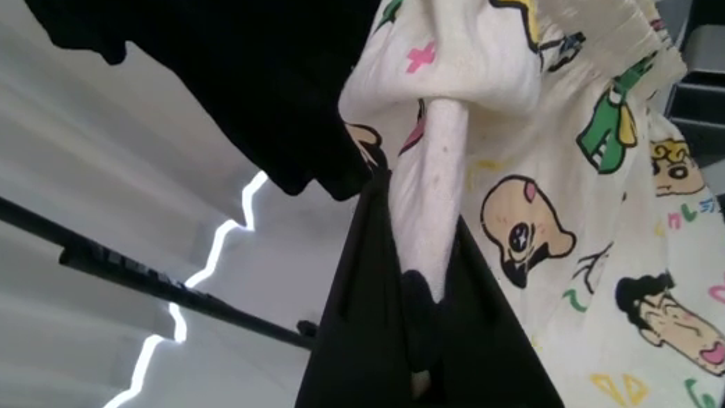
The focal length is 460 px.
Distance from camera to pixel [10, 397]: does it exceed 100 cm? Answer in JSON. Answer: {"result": true}
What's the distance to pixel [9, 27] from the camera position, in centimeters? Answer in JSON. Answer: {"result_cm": 99.0}
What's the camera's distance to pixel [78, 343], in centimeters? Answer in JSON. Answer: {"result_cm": 138.2}
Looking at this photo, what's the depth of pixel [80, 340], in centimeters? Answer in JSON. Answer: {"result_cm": 137.9}
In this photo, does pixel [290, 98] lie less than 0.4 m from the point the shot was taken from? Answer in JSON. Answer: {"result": false}
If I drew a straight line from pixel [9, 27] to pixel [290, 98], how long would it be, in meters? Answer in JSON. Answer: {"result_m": 0.809}
